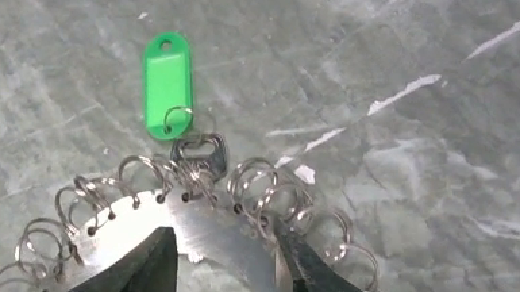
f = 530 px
Query: Considering the gripper fingers open to 50 millimetres, is the green key too wide to fit between them? Write 1 for yes and 0 for no.
Result: 0
Query: To be centred horizontally in the shot, must the green key move to the right or to the left?
Result: right
